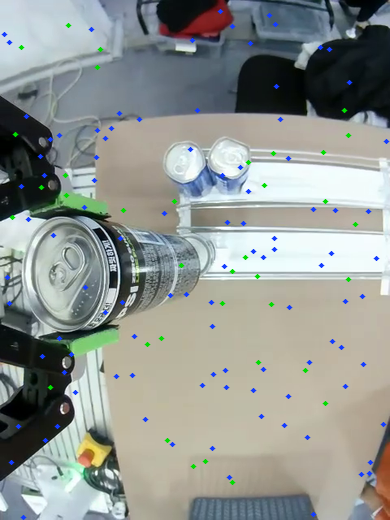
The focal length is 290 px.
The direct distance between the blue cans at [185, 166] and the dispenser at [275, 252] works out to 0.217 meters.
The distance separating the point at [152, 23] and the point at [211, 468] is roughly 1.853 meters.
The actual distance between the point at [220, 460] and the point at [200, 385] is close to 0.190 meters.
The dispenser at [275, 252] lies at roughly 0.470 meters from the camera.
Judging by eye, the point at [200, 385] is 0.503 meters from the camera.
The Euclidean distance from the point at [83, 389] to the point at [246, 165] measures 0.665 meters.
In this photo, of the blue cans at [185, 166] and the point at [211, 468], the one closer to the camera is the blue cans at [185, 166].
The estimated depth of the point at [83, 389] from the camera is 0.684 meters.
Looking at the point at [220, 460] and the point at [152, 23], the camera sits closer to the point at [220, 460].
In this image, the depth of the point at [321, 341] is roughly 0.474 meters.
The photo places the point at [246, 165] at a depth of 0.334 meters.
